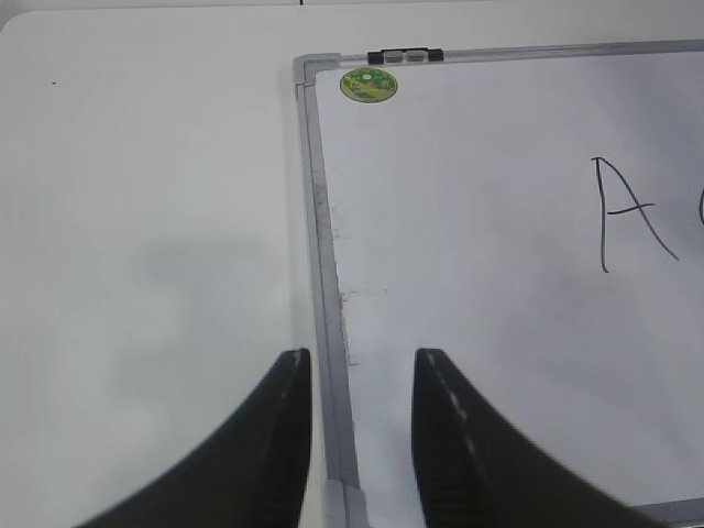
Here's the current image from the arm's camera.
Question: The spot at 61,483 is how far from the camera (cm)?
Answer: Approximately 29.8 centimeters

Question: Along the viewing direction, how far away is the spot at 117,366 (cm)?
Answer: Approximately 34.1 centimeters

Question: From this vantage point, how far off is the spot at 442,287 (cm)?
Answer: Approximately 37.7 centimeters

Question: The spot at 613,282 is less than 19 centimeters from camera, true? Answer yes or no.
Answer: No

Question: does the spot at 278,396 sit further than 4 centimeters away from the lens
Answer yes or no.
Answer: Yes

